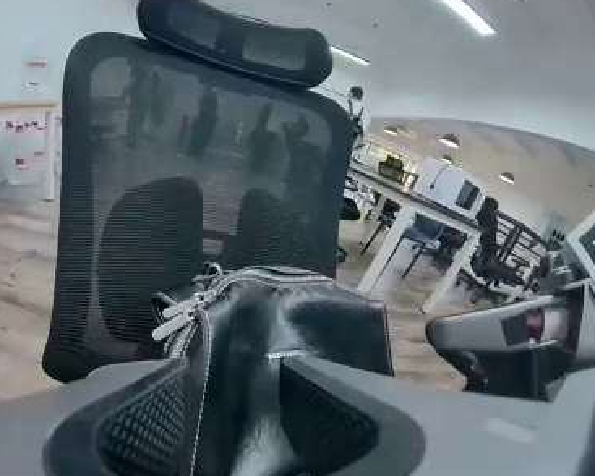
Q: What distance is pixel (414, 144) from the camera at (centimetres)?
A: Looks like 534.5 centimetres.
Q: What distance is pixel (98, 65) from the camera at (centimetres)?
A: Looks like 22.8 centimetres.
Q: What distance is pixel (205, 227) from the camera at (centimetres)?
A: Looks like 31.9 centimetres.
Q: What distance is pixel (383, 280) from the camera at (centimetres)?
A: Looks like 215.2 centimetres.
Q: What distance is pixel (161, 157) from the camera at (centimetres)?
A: Looks like 28.5 centimetres.
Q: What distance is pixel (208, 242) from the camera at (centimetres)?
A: Looks like 32.1 centimetres.
